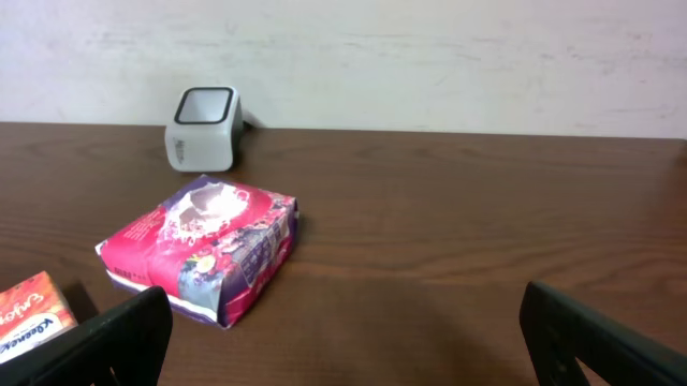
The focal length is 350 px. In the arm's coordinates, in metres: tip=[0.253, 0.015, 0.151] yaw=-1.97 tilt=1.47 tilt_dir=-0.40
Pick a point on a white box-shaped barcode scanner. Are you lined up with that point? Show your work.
White box-shaped barcode scanner: at (204, 132)
Where the gripper would land if lowered vertically: below the image
Offset right in the image ≈ -0.179 m
Offset up in the image ≈ 0.360 m
Image right, in the arm's axes = (cos(yaw), sin(yaw)) = (cos(-1.97), sin(-1.97)) = (-0.389, -0.921)
Image up, in the arm's axes = (-sin(yaw), cos(yaw)) = (0.921, -0.389)
Move = offset right × image right + offset up × image up = -0.179 × (-0.389, -0.921) + 0.360 × (0.921, -0.389) = (0.401, 0.025) m
Goal = tip + move = (0.253, 0.015) + (0.401, 0.025) = (0.654, 0.040) m
Distance to move = √(0.401² + 0.025²) = 0.402 m
Lined up (within 0.02 m)? 0.402 ≥ 0.02, so no
